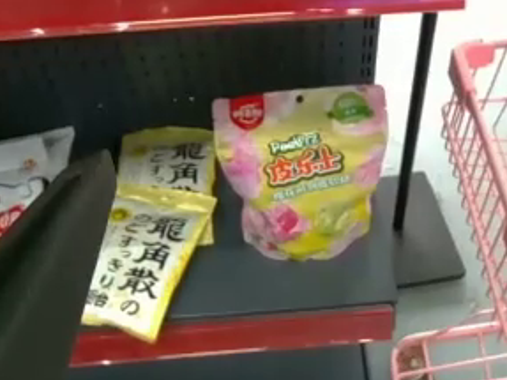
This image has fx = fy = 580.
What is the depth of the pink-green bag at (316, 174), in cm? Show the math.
Actual size ≈ 15.8 cm
Endpoints: (228, 182), (379, 169)
Size in the image = √((379 − 228)² + (182 − 169)²) = 152 px
Distance from the camera = focal length × actual size / size in the image = 580 × 15.8 / 152 = 60.3 cm
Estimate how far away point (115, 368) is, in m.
1.009
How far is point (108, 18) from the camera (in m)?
0.310
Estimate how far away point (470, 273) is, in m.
1.256
